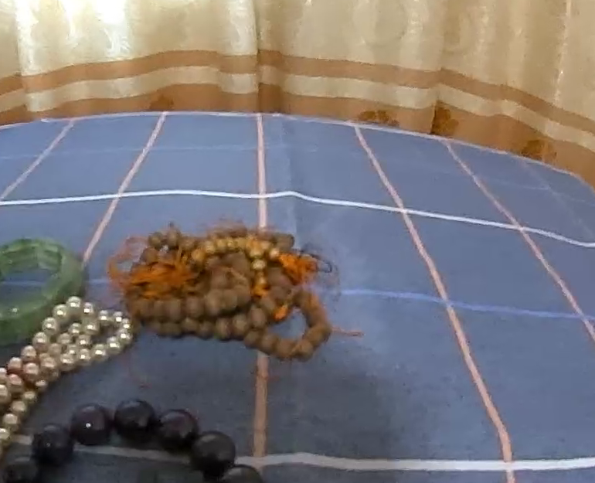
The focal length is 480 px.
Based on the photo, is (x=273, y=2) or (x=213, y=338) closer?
(x=213, y=338)

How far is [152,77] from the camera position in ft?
2.48

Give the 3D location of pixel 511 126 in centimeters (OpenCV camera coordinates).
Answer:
(44.7, -25.6, 89.1)

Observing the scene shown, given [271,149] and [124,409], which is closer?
[124,409]

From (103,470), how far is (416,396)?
0.11 m

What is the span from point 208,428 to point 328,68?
71.5 cm

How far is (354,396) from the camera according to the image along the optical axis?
0.16 meters

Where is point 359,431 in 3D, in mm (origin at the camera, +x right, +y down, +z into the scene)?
(23, 61, 149)

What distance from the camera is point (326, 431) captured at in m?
0.15

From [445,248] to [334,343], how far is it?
0.383ft

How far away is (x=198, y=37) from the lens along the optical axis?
767mm

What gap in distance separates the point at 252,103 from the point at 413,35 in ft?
0.97

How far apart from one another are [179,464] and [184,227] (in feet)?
0.49

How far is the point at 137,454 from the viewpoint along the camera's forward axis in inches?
5.08

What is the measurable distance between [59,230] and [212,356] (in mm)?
137

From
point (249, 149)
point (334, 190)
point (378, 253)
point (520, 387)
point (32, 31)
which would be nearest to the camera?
point (520, 387)

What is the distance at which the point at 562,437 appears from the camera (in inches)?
6.21

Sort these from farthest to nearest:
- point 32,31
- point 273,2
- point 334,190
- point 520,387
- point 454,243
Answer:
point 273,2
point 32,31
point 334,190
point 454,243
point 520,387

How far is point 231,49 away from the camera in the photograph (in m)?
0.73

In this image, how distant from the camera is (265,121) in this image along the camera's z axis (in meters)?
0.44

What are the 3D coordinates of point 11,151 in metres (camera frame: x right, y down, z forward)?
(-0.244, -0.094, 0.365)

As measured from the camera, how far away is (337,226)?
27.5 centimetres

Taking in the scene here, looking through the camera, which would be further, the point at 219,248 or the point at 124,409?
the point at 219,248
